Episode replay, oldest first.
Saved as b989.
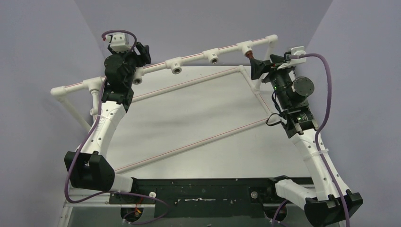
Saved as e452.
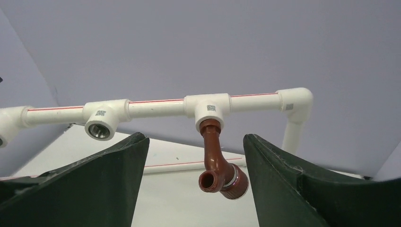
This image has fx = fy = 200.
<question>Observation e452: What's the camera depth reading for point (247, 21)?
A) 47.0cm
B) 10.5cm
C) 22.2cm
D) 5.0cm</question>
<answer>A</answer>
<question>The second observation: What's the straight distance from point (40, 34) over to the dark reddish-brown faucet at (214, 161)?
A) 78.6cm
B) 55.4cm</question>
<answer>A</answer>
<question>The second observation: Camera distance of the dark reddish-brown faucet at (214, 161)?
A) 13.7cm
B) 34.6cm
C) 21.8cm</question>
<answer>C</answer>
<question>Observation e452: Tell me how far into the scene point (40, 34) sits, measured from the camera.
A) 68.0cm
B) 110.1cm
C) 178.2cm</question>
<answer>A</answer>
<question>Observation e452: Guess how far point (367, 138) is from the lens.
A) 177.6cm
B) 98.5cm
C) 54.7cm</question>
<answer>C</answer>
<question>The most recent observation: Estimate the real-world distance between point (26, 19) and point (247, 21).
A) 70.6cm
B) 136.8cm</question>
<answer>A</answer>
